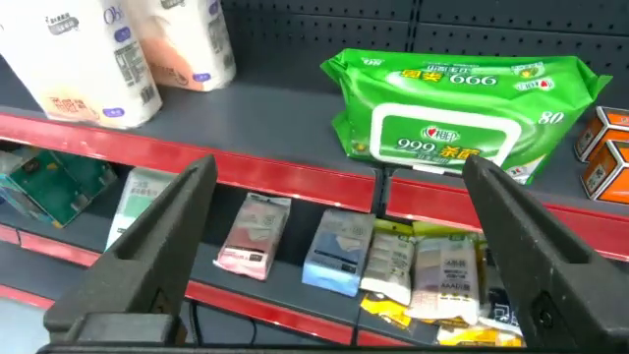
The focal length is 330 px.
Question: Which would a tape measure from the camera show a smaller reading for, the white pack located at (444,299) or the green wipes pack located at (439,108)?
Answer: the green wipes pack

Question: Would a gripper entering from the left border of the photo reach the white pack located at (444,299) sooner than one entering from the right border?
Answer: no

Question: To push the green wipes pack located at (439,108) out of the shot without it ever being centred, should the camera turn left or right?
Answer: left

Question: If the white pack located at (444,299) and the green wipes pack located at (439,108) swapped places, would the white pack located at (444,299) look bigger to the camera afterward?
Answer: yes

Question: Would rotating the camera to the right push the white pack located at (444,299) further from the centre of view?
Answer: no

